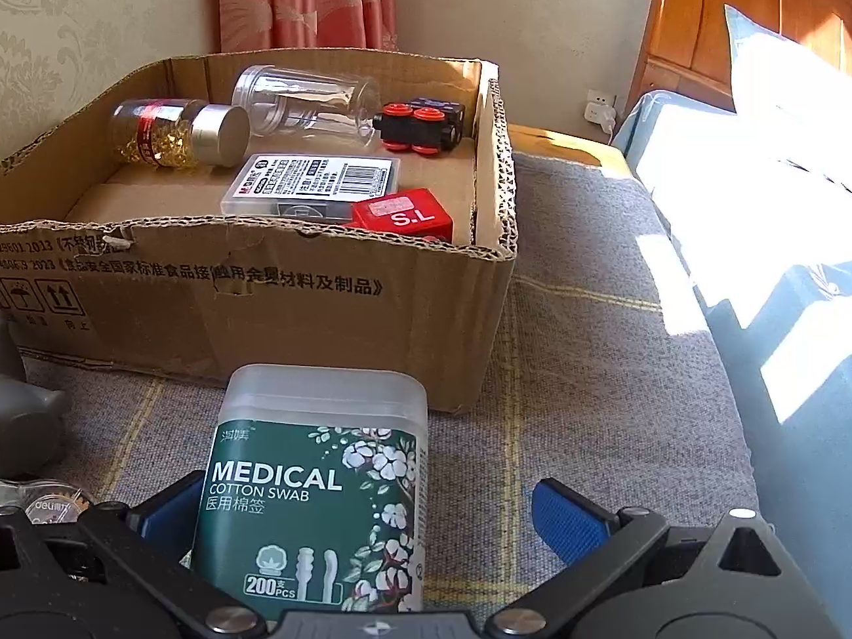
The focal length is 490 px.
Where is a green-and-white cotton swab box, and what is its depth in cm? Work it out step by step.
Pixel: (315, 493)
Edge pixels: (203, 489), (423, 499)
Span in the image = √((423 - 203)² + (499 - 489)²) = 220 px
Physical span ≈ 6.0 cm
Depth = focal length × physical span / span in the image = 490 × 6.0 / 220 = 13.4 cm
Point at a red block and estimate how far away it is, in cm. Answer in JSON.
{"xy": [406, 218], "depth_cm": 19.4}
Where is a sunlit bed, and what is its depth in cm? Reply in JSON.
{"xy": [787, 244], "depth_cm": 51.0}
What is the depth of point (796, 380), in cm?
44.3
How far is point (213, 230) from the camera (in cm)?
13.1
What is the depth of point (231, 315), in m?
0.16
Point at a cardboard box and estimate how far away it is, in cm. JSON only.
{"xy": [236, 309], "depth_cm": 15.5}
